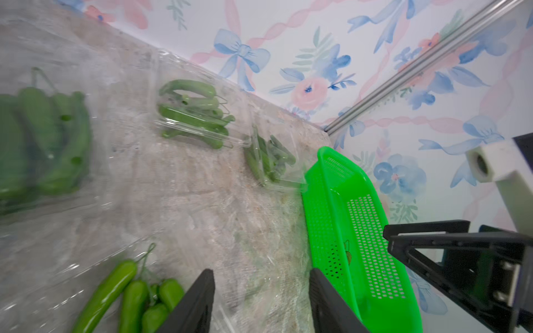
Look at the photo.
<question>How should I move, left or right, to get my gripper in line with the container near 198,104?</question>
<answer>left</answer>
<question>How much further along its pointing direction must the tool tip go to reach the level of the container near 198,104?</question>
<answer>approx. 273 mm</answer>
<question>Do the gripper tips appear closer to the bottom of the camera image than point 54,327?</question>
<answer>no</answer>
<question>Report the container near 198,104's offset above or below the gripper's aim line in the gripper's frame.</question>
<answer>up by 36 mm</answer>
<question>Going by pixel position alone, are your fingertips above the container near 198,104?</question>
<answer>no</answer>
